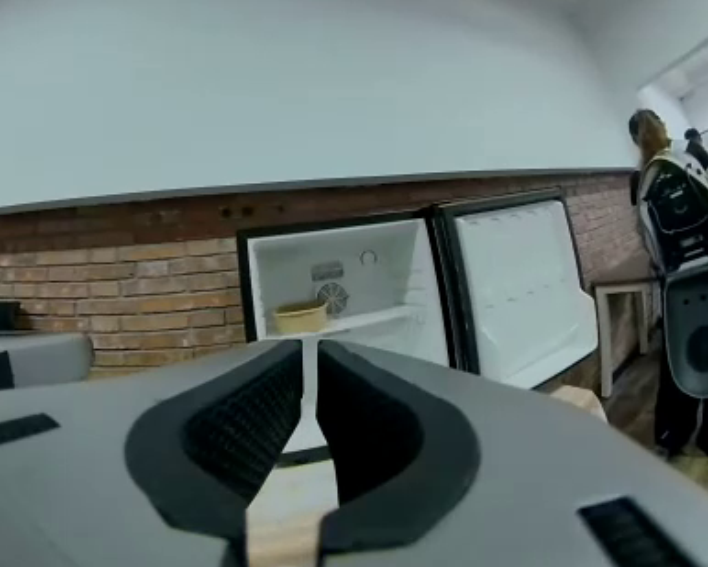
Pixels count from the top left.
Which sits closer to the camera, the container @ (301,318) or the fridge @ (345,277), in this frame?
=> the container
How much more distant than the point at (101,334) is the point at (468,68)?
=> 14.0 inches
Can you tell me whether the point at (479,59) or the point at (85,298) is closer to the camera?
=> the point at (85,298)
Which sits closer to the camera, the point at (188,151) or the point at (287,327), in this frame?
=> the point at (287,327)
